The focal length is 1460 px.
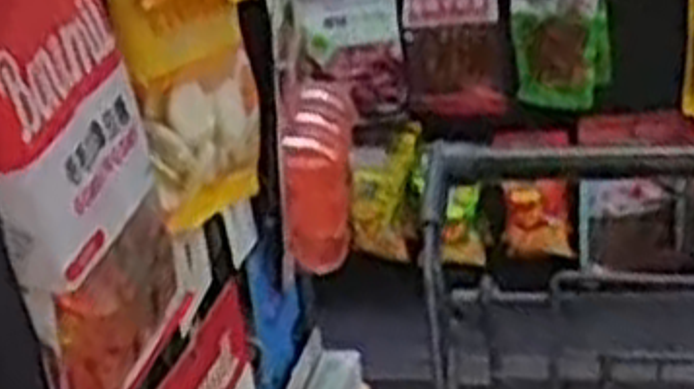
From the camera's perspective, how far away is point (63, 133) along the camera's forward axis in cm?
52.2

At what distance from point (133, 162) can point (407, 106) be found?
199.5 cm

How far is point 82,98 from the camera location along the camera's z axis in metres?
0.542

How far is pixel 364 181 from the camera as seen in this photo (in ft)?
7.781

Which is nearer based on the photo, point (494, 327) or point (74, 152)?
point (74, 152)

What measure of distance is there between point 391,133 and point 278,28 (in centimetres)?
178.2

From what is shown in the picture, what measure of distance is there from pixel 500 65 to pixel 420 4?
16.6cm

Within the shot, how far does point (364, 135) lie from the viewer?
2580 millimetres

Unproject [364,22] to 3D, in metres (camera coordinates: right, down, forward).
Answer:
(0.028, -0.283, 2.409)

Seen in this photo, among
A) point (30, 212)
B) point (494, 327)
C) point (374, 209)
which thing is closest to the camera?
point (30, 212)

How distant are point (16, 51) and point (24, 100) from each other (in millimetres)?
18

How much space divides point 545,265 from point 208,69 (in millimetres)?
1985

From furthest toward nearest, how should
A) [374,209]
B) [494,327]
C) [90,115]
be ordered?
[374,209] > [494,327] > [90,115]

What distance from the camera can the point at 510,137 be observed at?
8.379ft

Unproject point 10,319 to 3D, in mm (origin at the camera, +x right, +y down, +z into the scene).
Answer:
(-124, 46, 531)

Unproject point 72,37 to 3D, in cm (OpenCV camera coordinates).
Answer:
(-10.4, -5.9, 54.7)

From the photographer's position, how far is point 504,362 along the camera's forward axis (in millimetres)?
1023

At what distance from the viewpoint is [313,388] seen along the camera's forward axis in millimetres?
886

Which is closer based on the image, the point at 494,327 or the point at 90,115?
the point at 90,115

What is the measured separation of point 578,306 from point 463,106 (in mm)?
1513

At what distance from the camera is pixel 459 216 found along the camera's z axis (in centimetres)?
238.8

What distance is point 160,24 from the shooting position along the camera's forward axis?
61.1 cm
